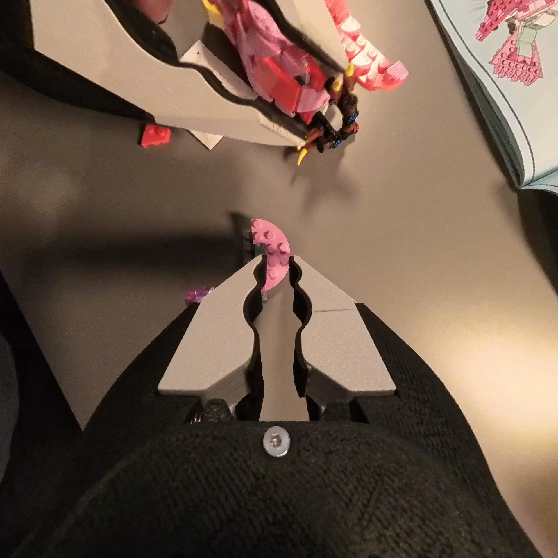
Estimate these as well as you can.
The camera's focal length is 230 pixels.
**I want to know how far pixel (x=245, y=261) is from the camera.**
16.2cm or so.

**Does the camera see pixel (x=69, y=306) from a shorter distance than pixel (x=229, y=125)? (yes/no)**
no

**Which is farther out, pixel (x=203, y=67) or pixel (x=233, y=69)?**
It would be pixel (x=233, y=69).

**How far does pixel (x=125, y=291) lie from the point of view of this shot?**
That's 16.4cm.

**I'd like the distance from the camera to pixel (x=349, y=115).**
Roughly 13.1cm from the viewpoint.

**Estimate how far pixel (x=125, y=291) lies from pixel (x=349, y=115) in the physical scene.**
approx 18.1cm

